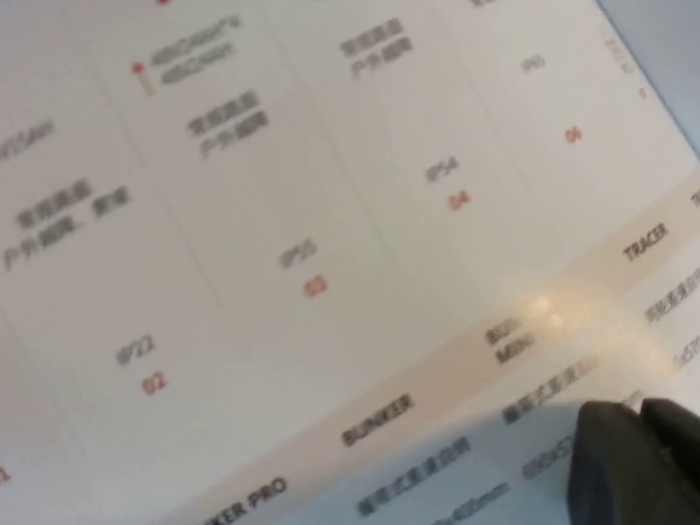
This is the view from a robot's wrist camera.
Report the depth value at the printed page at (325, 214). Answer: About 126 millimetres from the camera.
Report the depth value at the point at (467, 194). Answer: About 134 millimetres from the camera.
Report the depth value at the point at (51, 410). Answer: About 112 millimetres from the camera.
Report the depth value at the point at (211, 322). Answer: About 119 millimetres from the camera.
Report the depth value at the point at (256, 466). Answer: About 118 millimetres from the camera.
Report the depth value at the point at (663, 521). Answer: About 77 millimetres from the camera.
